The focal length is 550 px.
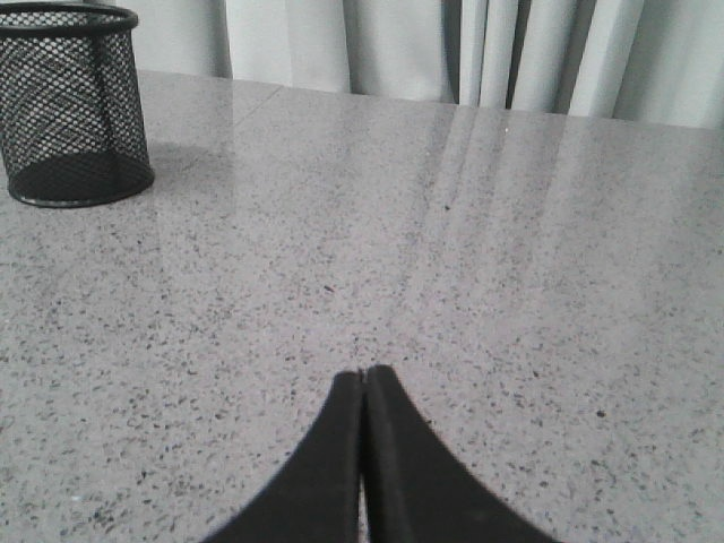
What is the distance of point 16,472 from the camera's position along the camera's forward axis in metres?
0.170

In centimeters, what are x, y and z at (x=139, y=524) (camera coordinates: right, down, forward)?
(-6.4, 7.5, 15.8)

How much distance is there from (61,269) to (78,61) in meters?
0.107

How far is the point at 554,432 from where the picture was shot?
19.7 cm

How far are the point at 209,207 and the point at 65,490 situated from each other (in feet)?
0.640

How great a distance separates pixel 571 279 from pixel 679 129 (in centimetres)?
33.9

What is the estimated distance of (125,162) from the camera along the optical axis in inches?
12.92

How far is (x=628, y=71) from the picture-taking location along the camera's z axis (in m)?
0.580

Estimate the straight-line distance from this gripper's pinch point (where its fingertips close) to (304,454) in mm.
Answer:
38

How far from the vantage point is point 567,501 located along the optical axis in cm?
17.3

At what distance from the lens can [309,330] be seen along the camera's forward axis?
23.7cm

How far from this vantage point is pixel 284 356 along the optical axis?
22.2 centimetres

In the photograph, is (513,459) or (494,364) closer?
(513,459)

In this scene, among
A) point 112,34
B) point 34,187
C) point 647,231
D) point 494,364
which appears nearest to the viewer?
point 494,364

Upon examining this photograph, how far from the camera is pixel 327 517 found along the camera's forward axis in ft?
0.214

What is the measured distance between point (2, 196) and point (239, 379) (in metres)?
0.217

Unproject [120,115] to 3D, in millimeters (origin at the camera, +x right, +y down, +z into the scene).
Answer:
(-139, -82, 317)

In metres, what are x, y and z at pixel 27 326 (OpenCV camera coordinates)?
(-0.138, 0.027, 0.229)

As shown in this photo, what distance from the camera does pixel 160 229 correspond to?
0.306 metres

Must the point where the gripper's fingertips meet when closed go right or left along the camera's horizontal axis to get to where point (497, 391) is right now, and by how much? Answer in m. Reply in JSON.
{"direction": "right", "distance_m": 0.050}

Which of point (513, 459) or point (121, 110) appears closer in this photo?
point (513, 459)

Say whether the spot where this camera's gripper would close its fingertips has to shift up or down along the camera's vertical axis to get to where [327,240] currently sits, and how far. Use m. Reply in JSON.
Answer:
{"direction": "up", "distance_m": 0.043}

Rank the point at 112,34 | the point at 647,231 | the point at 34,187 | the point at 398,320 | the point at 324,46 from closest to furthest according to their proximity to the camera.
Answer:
the point at 398,320 → the point at 112,34 → the point at 34,187 → the point at 647,231 → the point at 324,46

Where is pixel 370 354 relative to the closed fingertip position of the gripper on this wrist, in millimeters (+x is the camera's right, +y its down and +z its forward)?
(1, 7, 110)

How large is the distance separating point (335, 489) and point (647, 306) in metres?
0.244

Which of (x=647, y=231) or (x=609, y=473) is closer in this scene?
(x=609, y=473)
